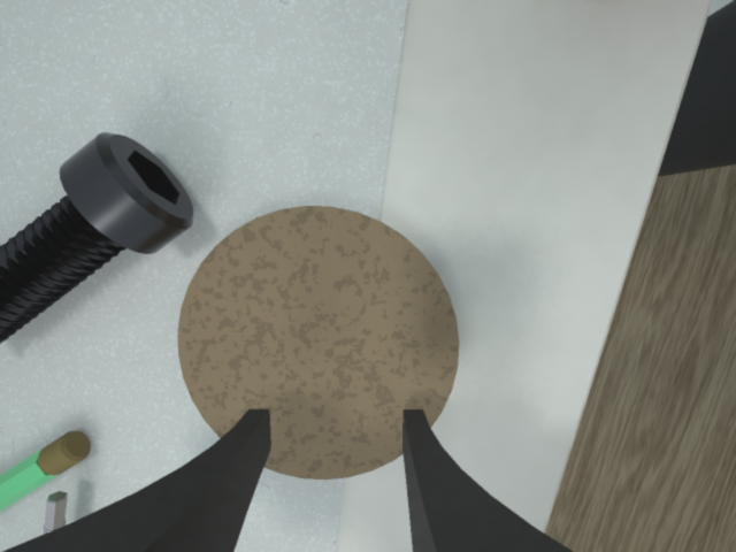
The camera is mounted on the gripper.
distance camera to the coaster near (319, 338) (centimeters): 12.6
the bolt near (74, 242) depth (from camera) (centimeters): 10.5
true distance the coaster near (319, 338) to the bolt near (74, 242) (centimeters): 7.0
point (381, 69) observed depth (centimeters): 11.9
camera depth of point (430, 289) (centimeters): 12.3
